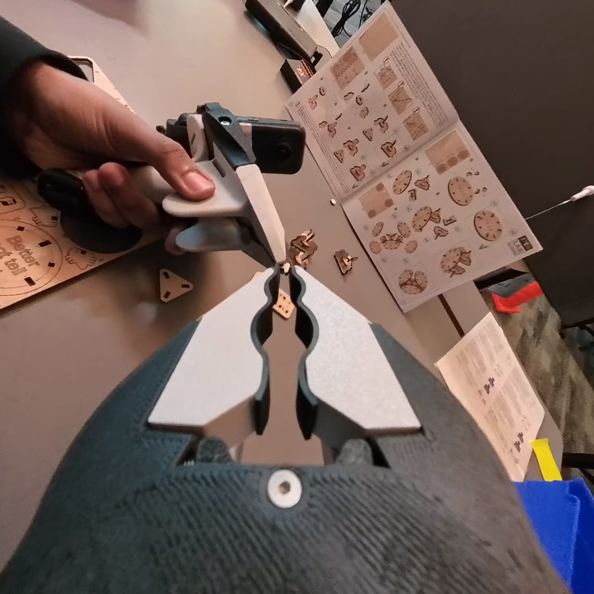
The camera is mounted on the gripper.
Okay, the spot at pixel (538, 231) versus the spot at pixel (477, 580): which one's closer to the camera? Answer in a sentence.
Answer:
Measured from the camera, the closer of the spot at pixel (538, 231) and the spot at pixel (477, 580) is the spot at pixel (477, 580).
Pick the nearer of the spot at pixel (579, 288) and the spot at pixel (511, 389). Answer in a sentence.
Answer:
From the camera's viewpoint, the closer of the spot at pixel (579, 288) and the spot at pixel (511, 389) is the spot at pixel (579, 288).
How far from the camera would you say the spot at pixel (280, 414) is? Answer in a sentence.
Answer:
The spot at pixel (280, 414) is at a depth of 9.8 in.
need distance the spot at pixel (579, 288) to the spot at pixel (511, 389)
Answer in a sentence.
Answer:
The real-world distance between the spot at pixel (579, 288) and the spot at pixel (511, 389) is approximately 10.7 in.
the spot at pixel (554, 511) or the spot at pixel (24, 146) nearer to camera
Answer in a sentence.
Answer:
Looking at the spot at pixel (554, 511) and the spot at pixel (24, 146), the camera sits closer to the spot at pixel (24, 146).
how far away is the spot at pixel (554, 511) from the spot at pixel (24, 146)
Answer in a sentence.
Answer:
In the real scene, the spot at pixel (24, 146) and the spot at pixel (554, 511) are separated by 21.1 in, point to point.
